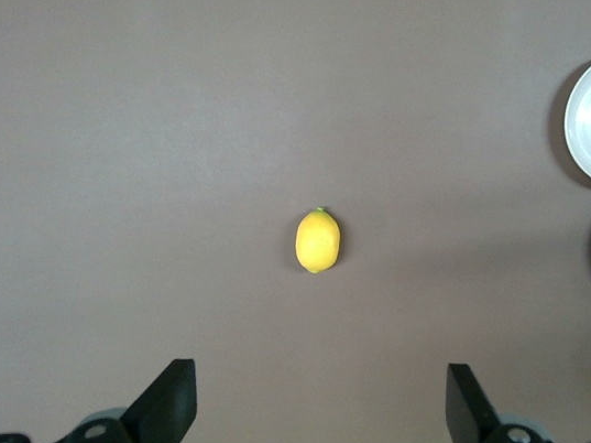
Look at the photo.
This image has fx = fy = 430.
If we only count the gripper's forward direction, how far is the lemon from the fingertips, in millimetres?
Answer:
421 millimetres
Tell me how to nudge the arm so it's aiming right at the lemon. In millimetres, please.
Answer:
33 millimetres left, then 13 millimetres up
